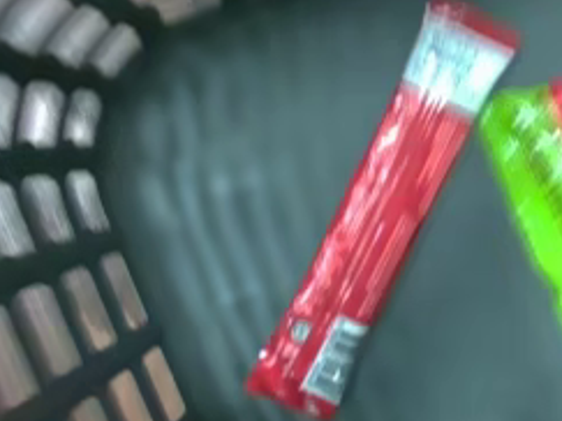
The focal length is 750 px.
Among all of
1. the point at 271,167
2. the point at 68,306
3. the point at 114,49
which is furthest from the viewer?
the point at 271,167

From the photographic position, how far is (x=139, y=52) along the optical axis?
269 millimetres

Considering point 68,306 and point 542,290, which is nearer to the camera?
point 68,306

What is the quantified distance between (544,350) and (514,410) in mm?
25

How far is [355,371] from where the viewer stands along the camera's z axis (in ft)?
0.907

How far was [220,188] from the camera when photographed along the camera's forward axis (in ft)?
0.922

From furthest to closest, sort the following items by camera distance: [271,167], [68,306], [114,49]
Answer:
[271,167], [114,49], [68,306]

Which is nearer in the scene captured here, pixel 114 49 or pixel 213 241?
pixel 114 49

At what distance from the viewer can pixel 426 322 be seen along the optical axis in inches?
10.61

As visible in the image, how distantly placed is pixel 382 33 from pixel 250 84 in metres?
0.050

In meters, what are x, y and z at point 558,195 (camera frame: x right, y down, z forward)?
(0.095, -0.005, 0.245)

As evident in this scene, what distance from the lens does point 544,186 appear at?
24.7 centimetres

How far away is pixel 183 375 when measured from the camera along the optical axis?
0.923 feet

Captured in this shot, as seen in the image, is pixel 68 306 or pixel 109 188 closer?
pixel 68 306

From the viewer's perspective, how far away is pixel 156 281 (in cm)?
28.4

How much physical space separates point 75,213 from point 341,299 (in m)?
0.092

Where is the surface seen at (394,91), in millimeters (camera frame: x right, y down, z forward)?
(41, -42, 263)

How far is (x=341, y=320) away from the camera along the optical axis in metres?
0.267

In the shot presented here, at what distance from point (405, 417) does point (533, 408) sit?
47 mm

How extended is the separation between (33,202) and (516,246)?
0.517 ft

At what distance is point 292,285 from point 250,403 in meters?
0.047

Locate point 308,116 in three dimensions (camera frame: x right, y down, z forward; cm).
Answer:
(1.1, -3.3, 27.3)

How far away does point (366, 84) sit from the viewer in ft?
0.876
